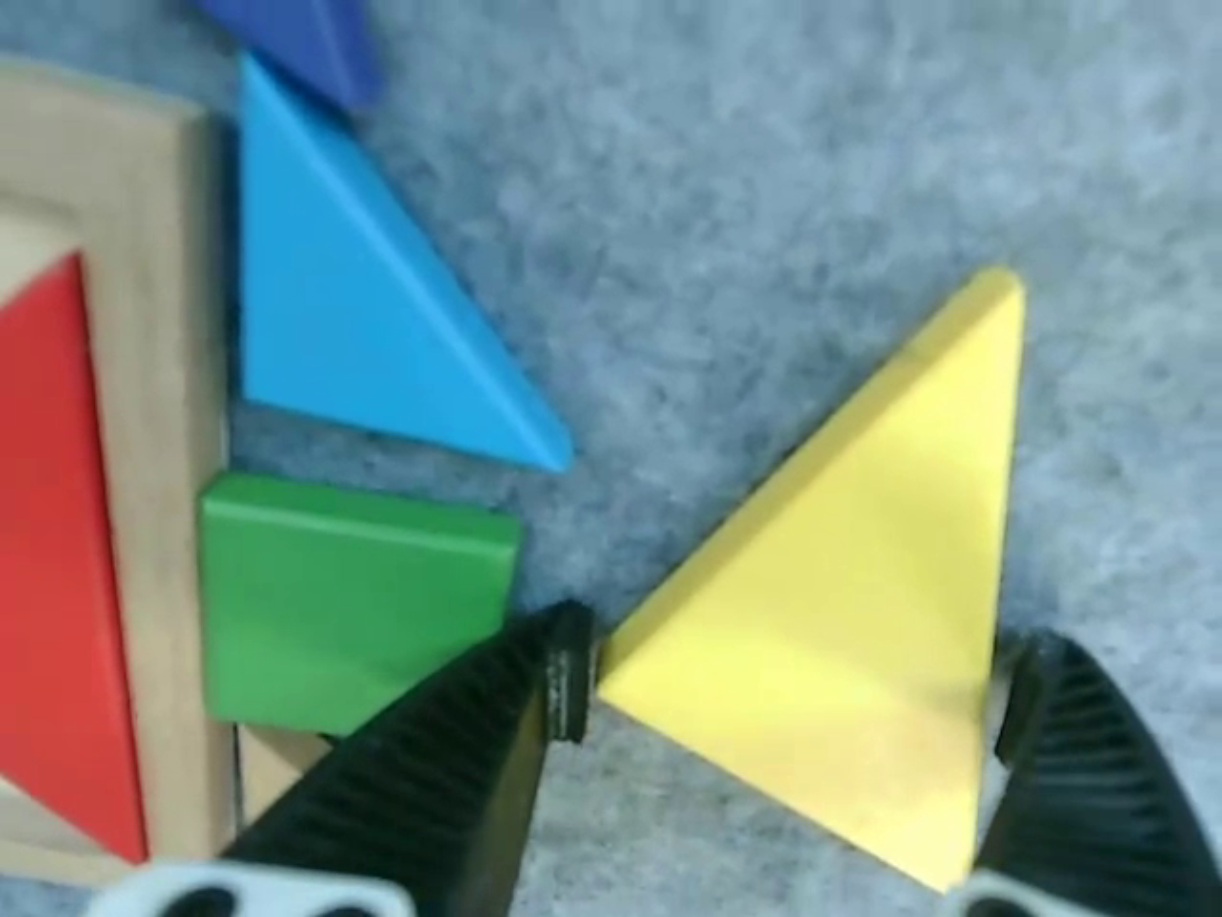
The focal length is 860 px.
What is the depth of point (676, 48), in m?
0.079
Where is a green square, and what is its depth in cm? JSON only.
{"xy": [344, 595], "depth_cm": 10.2}
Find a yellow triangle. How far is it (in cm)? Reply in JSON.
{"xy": [841, 629], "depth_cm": 10.0}
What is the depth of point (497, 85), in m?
0.081
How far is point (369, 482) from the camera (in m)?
0.104
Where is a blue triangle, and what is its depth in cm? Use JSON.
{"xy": [344, 306], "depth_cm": 8.3}
